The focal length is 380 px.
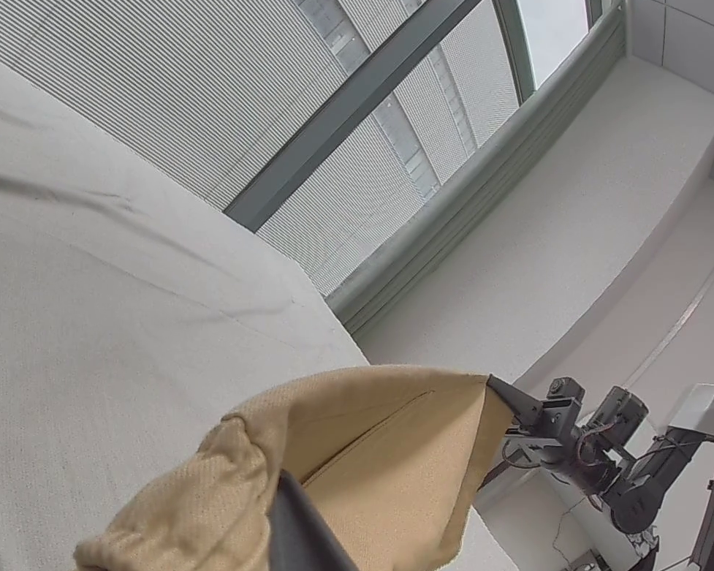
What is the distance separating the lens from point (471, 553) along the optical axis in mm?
786

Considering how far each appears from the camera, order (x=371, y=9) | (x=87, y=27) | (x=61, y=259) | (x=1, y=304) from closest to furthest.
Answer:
(x=1, y=304), (x=61, y=259), (x=87, y=27), (x=371, y=9)

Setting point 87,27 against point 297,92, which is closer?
point 87,27

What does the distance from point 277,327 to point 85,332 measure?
0.511 metres

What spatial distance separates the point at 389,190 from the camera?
1.833 metres

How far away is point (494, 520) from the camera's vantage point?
2.350 metres

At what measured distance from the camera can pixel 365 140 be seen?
1.560m

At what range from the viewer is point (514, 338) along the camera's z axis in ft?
6.704

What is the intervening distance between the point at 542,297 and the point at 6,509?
7.415ft

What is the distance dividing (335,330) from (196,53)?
40.16 inches

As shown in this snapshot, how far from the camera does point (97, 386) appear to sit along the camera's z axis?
0.281 meters

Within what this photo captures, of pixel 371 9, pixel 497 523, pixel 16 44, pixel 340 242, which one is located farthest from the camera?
pixel 497 523

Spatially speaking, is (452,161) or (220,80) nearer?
(220,80)

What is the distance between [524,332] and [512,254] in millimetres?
435

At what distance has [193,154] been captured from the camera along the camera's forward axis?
1.219 m

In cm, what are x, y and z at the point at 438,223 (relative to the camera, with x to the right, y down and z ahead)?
(43.4, -31.9, 202.6)

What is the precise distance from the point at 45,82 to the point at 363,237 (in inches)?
59.72

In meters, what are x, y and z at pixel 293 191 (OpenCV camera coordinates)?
(-0.240, -0.372, 1.461)

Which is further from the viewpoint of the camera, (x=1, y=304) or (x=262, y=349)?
(x=262, y=349)

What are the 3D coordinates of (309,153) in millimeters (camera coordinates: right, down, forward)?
(-165, -504, 1403)

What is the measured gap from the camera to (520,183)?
225.6 cm

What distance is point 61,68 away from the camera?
74.7 centimetres

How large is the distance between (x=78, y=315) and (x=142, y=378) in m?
0.096
